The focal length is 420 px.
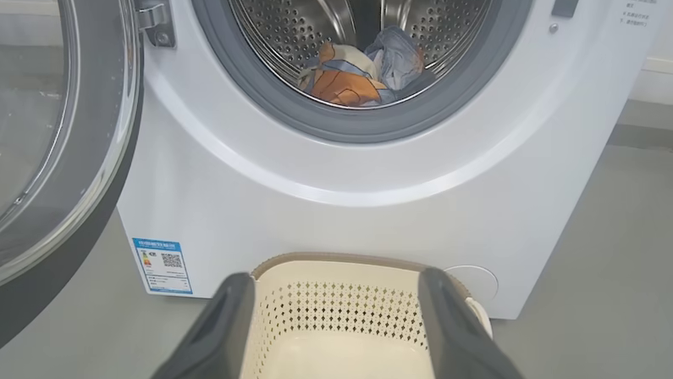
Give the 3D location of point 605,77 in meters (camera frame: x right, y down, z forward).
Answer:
(0.262, -0.109, 0.396)

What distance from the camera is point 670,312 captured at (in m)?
0.64

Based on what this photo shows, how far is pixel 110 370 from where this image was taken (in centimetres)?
53.7

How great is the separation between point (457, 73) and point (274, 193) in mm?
244

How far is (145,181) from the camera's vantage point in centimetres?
49.0

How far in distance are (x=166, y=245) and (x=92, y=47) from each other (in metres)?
0.32

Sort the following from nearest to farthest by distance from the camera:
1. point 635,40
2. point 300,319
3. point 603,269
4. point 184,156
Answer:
point 635,40, point 184,156, point 300,319, point 603,269

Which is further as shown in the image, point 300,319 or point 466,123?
point 300,319

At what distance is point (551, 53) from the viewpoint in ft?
1.32

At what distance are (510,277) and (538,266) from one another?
41 mm

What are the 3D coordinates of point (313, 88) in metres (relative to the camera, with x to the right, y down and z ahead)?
(-0.029, -0.131, 0.548)

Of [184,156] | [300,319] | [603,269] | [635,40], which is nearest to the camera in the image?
[635,40]

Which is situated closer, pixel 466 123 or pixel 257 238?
pixel 466 123

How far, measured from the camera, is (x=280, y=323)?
1.878ft

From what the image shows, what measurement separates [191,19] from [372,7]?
38.9cm

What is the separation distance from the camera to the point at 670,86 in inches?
49.06

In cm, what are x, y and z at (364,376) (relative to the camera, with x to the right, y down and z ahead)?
(3.8, 25.4, 54.7)

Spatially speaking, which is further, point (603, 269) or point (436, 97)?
point (603, 269)

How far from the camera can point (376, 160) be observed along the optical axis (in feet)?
1.59

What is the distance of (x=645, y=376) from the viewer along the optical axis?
543 millimetres

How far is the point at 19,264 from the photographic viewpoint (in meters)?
0.20

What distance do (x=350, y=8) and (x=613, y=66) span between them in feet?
1.42

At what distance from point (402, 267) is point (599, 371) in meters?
0.32
